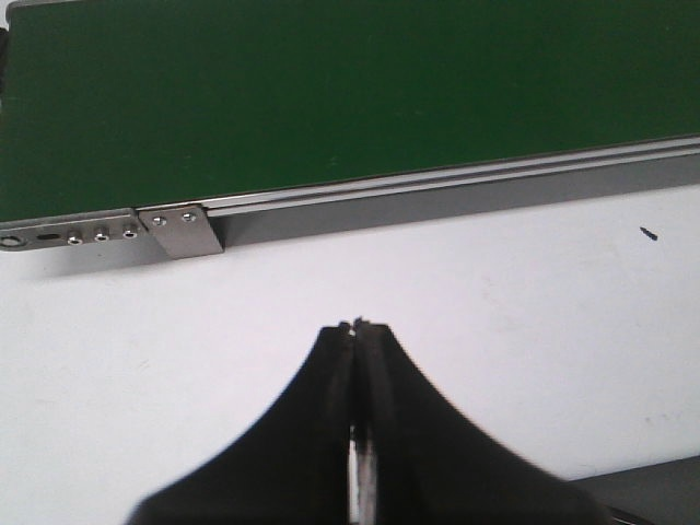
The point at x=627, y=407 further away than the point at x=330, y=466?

Yes.

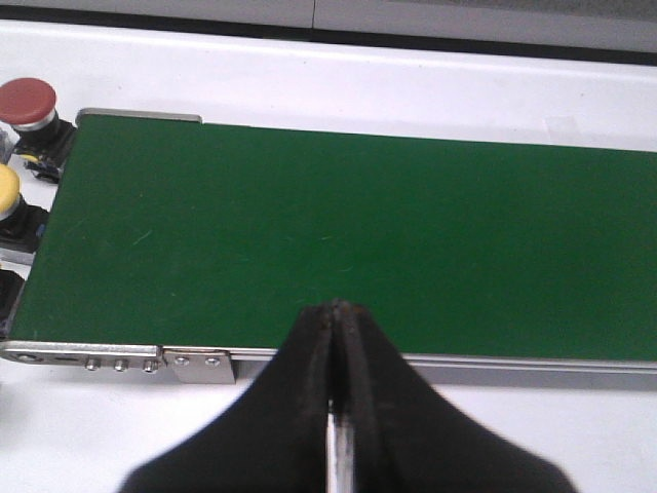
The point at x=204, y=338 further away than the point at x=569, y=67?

No.

